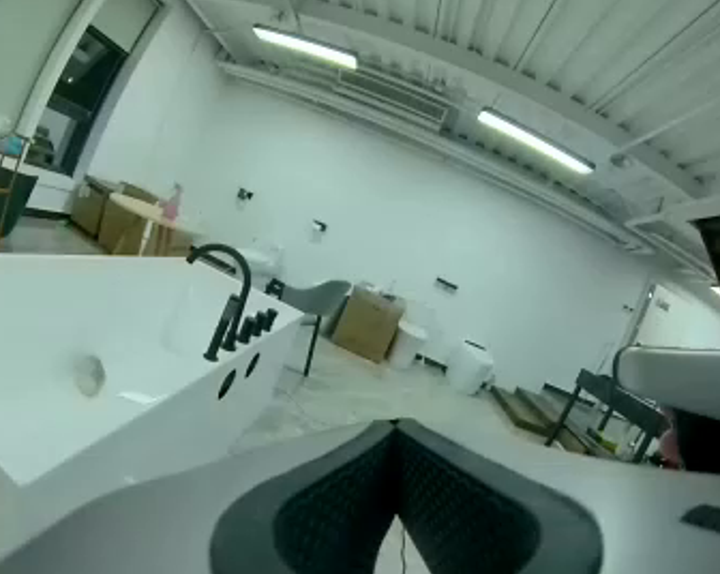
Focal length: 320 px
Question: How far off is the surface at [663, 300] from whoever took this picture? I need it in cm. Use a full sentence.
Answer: The surface at [663, 300] appears at a camera distance of 348.6 cm.

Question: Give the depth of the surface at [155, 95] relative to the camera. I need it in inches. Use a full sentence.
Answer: The distance from the camera to the surface at [155, 95] is 118.4 in.

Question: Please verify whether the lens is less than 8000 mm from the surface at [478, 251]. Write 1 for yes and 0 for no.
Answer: 1

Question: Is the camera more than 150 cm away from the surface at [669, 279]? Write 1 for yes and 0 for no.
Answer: 1

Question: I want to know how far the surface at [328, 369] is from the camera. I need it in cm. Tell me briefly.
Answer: The surface at [328, 369] sits 259.4 cm from the camera.

